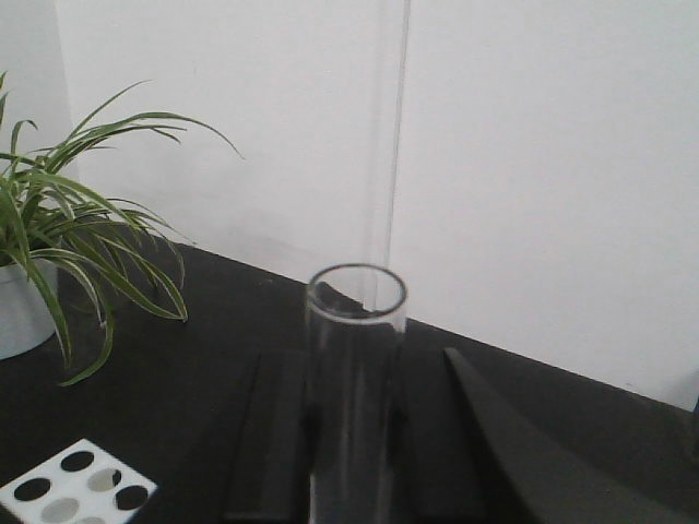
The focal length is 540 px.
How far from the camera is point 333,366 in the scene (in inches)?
3.88

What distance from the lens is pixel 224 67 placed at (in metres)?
0.868

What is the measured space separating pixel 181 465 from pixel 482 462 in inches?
1.75

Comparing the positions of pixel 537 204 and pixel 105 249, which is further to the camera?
pixel 105 249

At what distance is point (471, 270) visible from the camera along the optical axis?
75.8 cm

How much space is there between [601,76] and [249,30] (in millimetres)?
504

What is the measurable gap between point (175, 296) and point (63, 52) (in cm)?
60.2

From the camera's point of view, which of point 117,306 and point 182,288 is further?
point 182,288

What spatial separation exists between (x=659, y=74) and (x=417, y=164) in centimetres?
29.8

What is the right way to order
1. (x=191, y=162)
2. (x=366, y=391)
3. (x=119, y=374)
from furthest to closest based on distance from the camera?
(x=191, y=162)
(x=119, y=374)
(x=366, y=391)

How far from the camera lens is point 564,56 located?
2.037 ft

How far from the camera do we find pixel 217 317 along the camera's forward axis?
80.2 centimetres

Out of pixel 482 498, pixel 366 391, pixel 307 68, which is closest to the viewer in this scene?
pixel 482 498

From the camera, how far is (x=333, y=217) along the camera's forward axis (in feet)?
2.787

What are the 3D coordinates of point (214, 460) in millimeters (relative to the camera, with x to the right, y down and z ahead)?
(-20, 32, 81)

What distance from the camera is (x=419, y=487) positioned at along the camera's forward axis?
0.253 ft

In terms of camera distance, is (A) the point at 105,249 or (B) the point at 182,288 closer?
(A) the point at 105,249

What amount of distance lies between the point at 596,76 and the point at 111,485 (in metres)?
0.617

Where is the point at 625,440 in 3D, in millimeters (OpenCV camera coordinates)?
(310, 219, 609)

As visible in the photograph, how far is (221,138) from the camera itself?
91.7 centimetres

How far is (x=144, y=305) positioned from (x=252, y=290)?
0.169 metres

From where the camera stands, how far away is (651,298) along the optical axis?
0.649m

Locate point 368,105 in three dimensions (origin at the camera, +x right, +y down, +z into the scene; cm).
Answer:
(2.9, -19.8, 76.1)
